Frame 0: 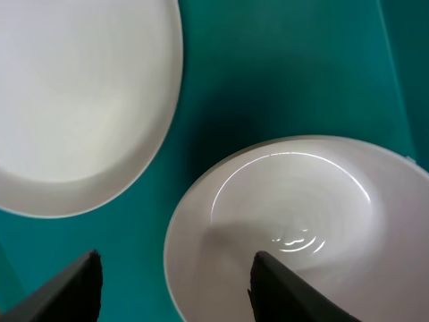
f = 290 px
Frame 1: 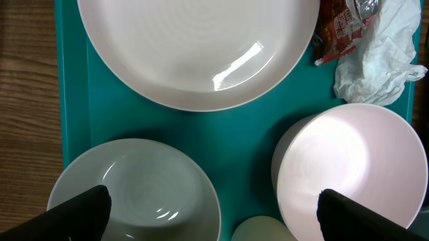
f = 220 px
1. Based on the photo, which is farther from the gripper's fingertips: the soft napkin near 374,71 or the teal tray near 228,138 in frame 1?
soft napkin
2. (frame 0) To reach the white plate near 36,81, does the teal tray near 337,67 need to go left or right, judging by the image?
left
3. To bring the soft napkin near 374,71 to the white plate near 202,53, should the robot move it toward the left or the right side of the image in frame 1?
left
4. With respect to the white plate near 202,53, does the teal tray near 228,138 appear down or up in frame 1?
down
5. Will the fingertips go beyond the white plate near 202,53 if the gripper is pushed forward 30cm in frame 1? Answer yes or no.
Yes.
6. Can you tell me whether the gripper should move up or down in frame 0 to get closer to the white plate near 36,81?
up
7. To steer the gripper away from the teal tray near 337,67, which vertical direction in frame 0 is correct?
down
